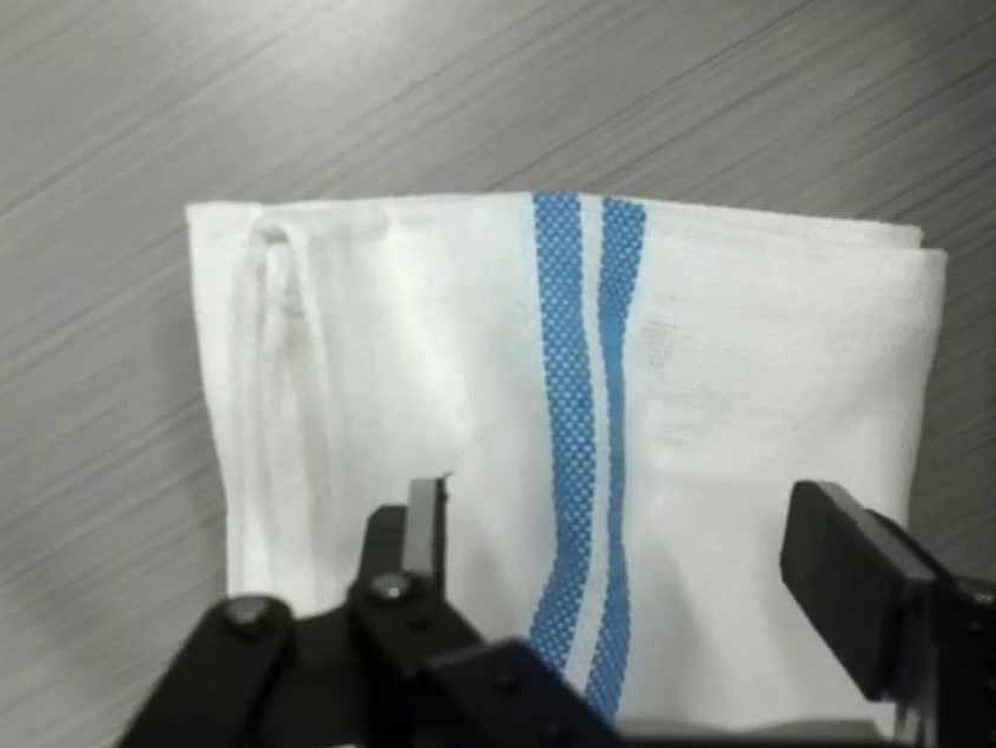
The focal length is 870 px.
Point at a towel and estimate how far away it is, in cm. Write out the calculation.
Pixel: (631, 359)
Edge pixels: (212, 421), (907, 489)
Size in the image = sqrt((907 - 212)^2 + (489 - 421)^2) = 698 px
Physical size ≈ 15.6 cm
Distance = focal length * physical size / size in the image = 870 * 15.6 / 698 = 19.4 cm
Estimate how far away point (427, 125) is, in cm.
20.4
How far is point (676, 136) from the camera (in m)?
0.203
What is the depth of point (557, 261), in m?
0.180
